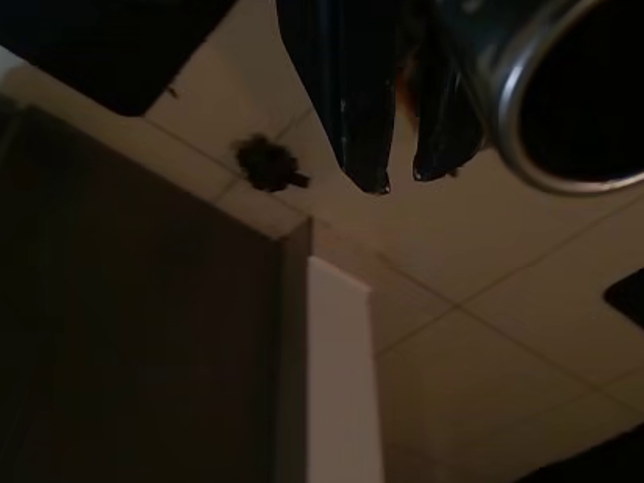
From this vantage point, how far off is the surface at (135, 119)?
~0.882 metres.
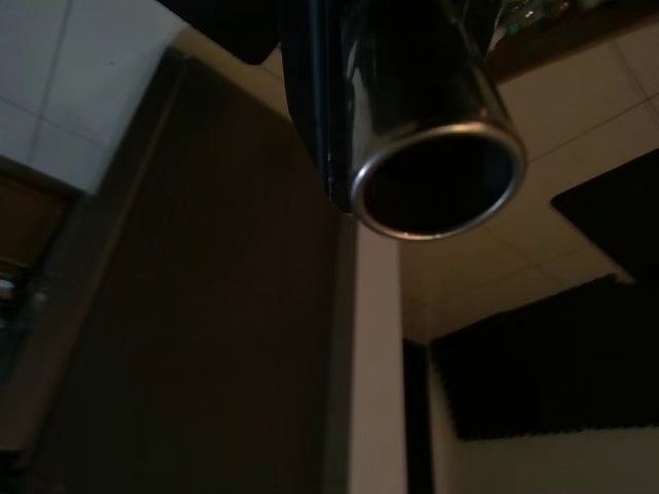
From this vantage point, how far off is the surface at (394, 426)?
~0.812 metres.
